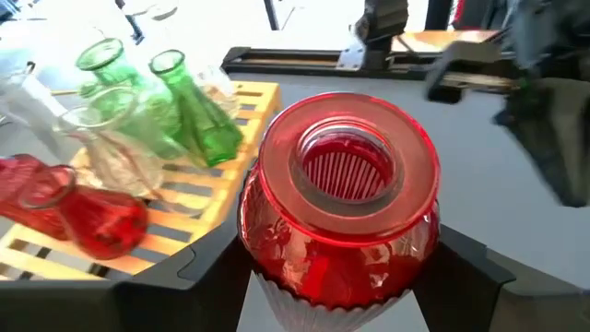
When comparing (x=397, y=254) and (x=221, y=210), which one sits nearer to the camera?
(x=397, y=254)

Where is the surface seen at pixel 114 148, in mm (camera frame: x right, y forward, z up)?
(-190, 307, 21)

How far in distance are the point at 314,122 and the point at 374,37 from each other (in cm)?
55.4

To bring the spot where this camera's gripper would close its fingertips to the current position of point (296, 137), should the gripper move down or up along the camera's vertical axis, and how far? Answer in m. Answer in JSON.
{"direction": "up", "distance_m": 0.027}

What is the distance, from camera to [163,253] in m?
0.30

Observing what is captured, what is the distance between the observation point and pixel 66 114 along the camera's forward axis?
281 mm

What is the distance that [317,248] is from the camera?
70 mm

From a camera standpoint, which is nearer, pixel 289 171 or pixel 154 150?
pixel 289 171

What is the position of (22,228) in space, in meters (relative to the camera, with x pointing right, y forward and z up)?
(-0.329, 0.353, -0.071)

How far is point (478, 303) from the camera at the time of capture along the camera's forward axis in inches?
2.51

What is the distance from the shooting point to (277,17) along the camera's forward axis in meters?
2.31

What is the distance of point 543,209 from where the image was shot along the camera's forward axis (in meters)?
0.42

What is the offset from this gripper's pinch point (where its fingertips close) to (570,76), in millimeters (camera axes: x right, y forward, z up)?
(168, 84, 80)

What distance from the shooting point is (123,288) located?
0.04 m

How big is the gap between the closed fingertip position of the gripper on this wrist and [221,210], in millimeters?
234

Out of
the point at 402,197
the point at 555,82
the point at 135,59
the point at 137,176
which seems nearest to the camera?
the point at 402,197

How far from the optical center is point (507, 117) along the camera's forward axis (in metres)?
0.23

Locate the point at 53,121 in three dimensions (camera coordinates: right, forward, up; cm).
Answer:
(-26.6, 32.0, 5.2)

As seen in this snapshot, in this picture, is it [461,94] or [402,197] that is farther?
[461,94]

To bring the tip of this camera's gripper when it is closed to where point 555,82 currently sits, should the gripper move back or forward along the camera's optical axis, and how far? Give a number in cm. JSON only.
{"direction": "forward", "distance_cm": 8.5}

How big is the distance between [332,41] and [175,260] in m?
0.74

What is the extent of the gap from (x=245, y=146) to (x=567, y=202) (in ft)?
0.98

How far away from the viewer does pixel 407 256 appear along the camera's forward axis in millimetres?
73

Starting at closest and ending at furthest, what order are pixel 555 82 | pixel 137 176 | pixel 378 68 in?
pixel 555 82 → pixel 137 176 → pixel 378 68

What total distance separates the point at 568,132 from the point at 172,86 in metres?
0.31

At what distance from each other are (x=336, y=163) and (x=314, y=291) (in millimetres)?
35

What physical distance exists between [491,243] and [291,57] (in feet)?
1.83
